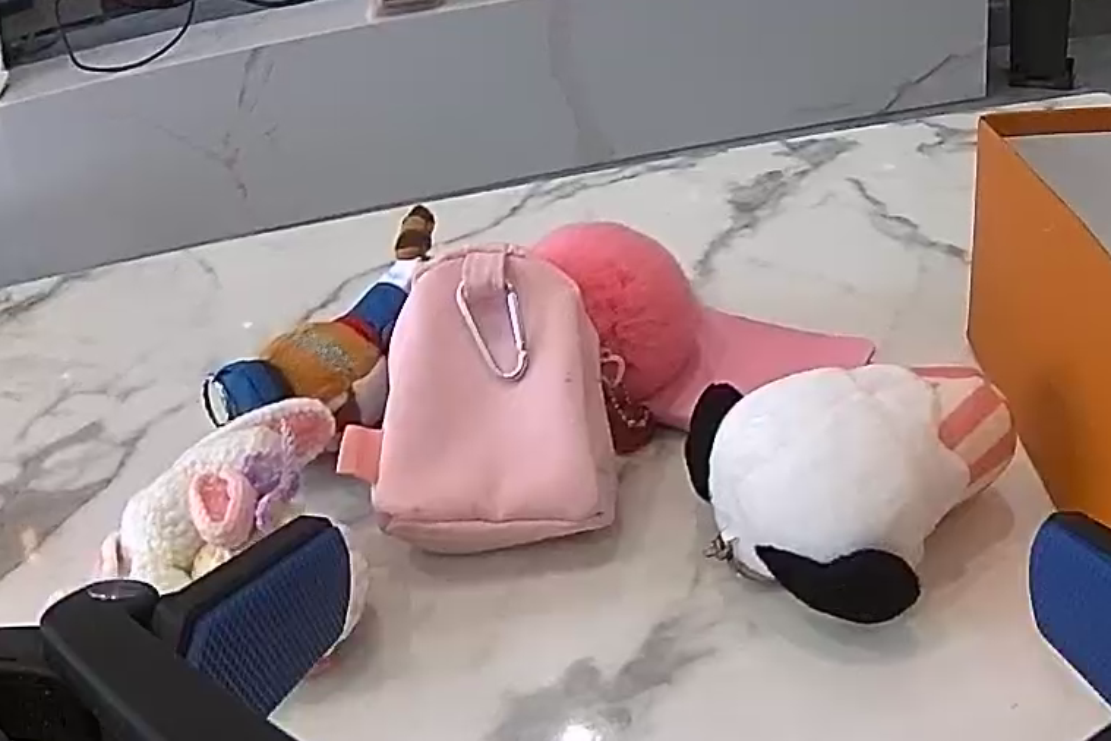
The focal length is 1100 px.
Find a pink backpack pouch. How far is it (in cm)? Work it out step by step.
Position in the image: (489, 448)
Endpoints: (444, 256), (492, 550)
Apparent size = sqrt((492 - 444)^2 + (550 - 256)^2) = 298 px
Actual size ≈ 11.9 cm
Depth = focal length * actual size / apparent size = 1100 * 11.9 / 298 = 43.9 cm
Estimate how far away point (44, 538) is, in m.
0.434
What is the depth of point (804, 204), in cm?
68.9
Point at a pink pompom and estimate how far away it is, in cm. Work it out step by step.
Position in the image: (636, 289)
Endpoints: (583, 224), (681, 373)
Apparent size = sqrt((681 - 583)^2 + (373 - 224)^2) = 178 px
Actual size ≈ 7.8 cm
Depth = focal length * actual size / apparent size = 1100 * 7.8 / 178 = 48.2 cm
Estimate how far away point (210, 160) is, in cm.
162.5
